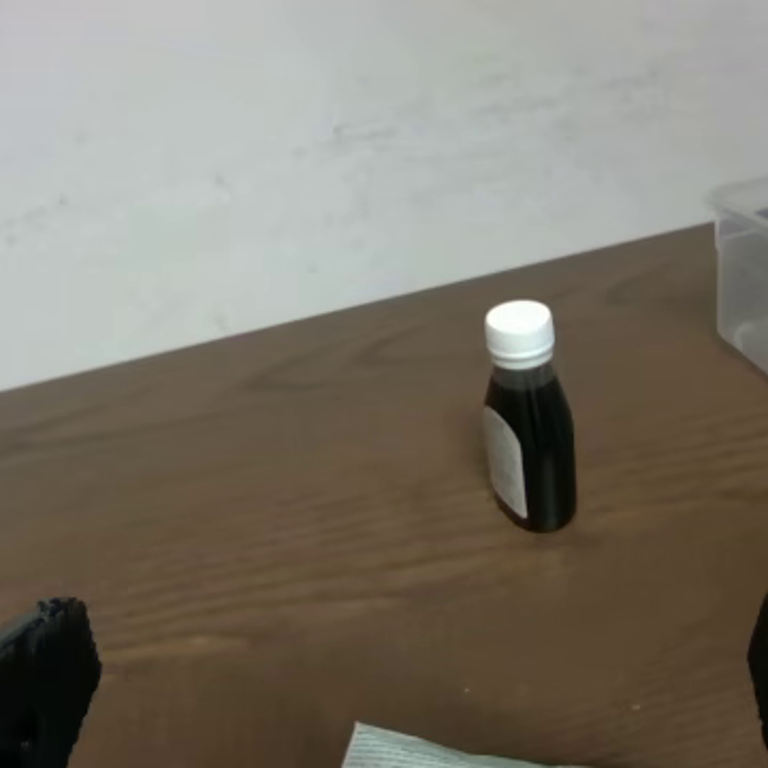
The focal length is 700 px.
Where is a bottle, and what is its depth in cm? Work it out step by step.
Position in the image: (525, 417)
Edge pixels: (484, 418), (571, 413)
Size in pixels = √((571 − 484)² + (418 − 413)²) = 87 px
Actual size ≈ 4.0 cm
Distance from the camera = focal length × actual size / size in pixels = 700 × 4.0 / 87 = 32.2 cm
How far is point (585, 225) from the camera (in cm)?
62.9
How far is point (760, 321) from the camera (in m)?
0.422
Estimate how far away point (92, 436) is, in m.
0.507
